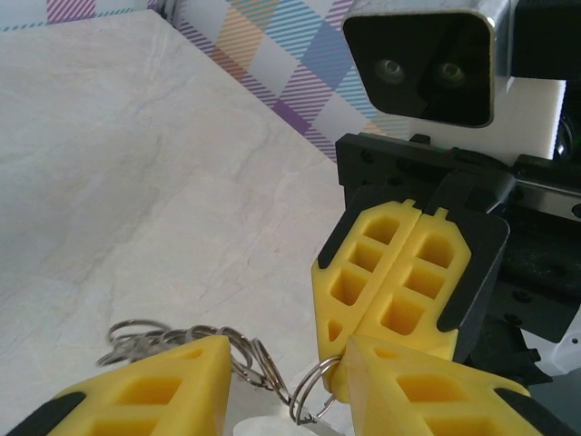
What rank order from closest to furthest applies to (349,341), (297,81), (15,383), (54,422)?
(54,422)
(349,341)
(15,383)
(297,81)

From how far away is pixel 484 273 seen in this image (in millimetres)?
102

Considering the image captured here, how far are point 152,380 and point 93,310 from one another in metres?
0.32

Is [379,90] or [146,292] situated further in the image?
[146,292]

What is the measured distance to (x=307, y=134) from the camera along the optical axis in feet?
2.48

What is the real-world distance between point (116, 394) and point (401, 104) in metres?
0.11

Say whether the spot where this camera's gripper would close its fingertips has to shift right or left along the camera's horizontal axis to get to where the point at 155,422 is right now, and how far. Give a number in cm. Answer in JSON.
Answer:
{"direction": "left", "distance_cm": 2.2}

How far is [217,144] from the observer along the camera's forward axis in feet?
1.82

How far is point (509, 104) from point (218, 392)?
122mm

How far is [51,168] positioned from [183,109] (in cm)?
22.5

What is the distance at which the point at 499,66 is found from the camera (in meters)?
0.09

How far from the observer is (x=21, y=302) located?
318 mm

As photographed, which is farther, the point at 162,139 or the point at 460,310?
the point at 162,139

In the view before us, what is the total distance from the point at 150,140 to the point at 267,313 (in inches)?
11.30

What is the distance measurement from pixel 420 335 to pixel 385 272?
22 mm

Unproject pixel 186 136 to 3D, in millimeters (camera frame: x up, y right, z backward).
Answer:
(124, -148, -533)

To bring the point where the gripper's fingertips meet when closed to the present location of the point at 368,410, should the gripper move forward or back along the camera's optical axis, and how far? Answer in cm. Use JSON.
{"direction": "back", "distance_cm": 2.3}

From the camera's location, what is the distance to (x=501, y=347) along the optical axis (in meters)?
0.39

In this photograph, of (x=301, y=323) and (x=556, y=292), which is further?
(x=301, y=323)

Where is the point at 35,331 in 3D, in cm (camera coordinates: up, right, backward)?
(-9.9, -22.1, -31.2)

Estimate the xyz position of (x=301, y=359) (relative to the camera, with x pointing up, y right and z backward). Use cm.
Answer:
(-16.3, 1.9, -41.5)

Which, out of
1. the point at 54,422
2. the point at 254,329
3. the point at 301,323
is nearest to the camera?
the point at 54,422

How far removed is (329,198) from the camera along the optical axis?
60.9 centimetres

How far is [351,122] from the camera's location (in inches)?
27.40

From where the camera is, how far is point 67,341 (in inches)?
12.54

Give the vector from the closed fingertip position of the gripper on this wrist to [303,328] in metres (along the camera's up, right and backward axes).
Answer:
(-0.100, 0.022, -0.348)

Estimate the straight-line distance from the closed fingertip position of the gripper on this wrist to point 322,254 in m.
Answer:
0.04
